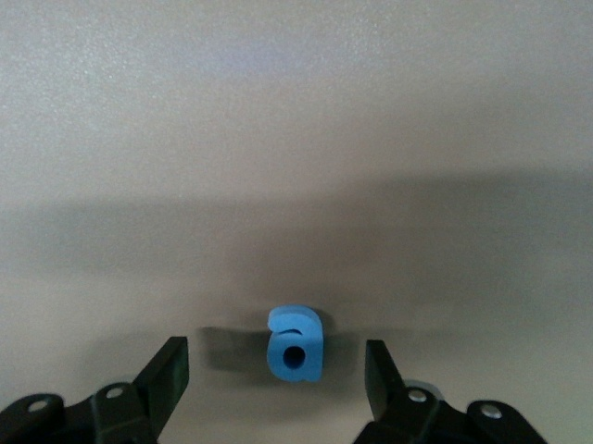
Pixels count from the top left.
(1) Judging by the image, how wide do you think the small blue rounded letter is? Answer in inches.
Solution: 0.9 inches
(2) Estimate the actual length of the small blue rounded letter. Answer in inches.
Solution: 1.3 inches
(3) Depth of the small blue rounded letter from the viewer? Answer in inches.
Solution: 5.8 inches
